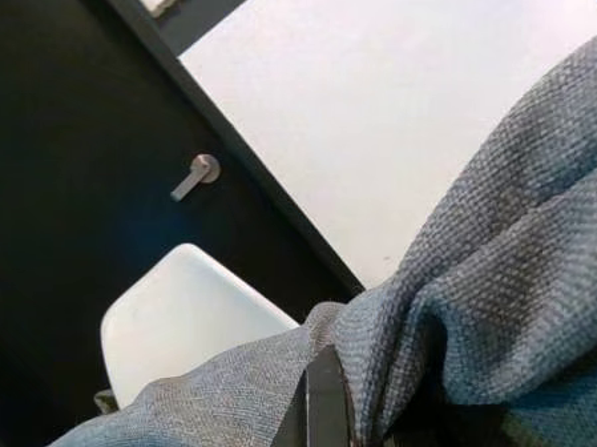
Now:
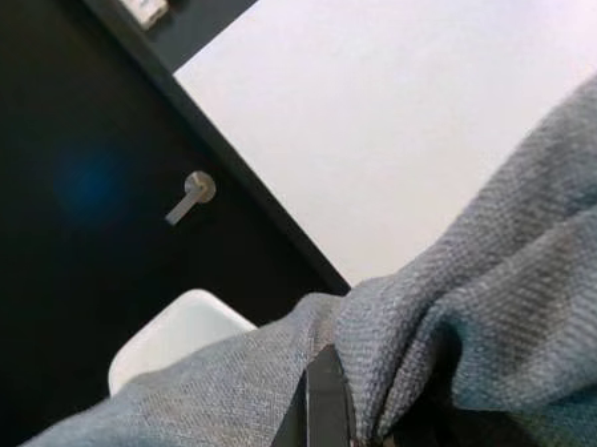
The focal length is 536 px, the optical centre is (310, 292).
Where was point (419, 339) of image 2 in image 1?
moved
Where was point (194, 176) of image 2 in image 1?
[200, 158]
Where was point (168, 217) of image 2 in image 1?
[173, 193]
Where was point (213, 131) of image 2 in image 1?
[214, 111]
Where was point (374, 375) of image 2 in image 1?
moved
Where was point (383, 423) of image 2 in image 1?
moved
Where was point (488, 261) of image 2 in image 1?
moved
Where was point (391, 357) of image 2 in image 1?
moved
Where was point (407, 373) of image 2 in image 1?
moved
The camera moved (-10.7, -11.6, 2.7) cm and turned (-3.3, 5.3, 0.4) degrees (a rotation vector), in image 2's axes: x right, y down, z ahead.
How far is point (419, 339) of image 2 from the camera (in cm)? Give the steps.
Match in image 1: it moved, so can't triangulate
Depth ≈ 7.8 cm
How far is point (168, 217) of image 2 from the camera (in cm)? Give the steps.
Match in image 1: (173, 193)
Lens distortion: small
With the camera's turn undone = (173, 193) rotated by (3.3, -5.3, -0.4) degrees = (116, 158)
Parallax in y = 158 − 217 = -59 px
Pixels from centre = 158 − 292 = -134 px
Depth = (focal length × move down − pixels from centre × move ahead) / parallax = (536 × (-11.6) − (-134) × 2.7) / (-59) = (-6217.6 − (-361.8)) / (-59) = -5855.8 / (-59) = 99.3 cm
